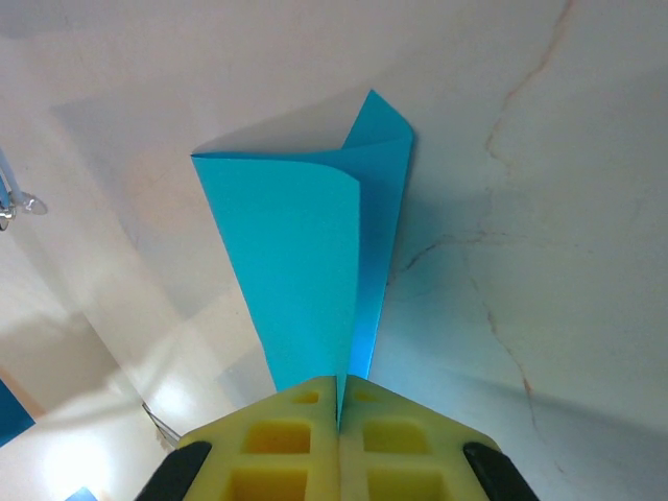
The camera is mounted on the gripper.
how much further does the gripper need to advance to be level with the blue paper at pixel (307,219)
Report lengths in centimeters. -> 2.7 centimeters
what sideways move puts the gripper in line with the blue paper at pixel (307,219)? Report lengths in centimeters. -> 0.8 centimeters left
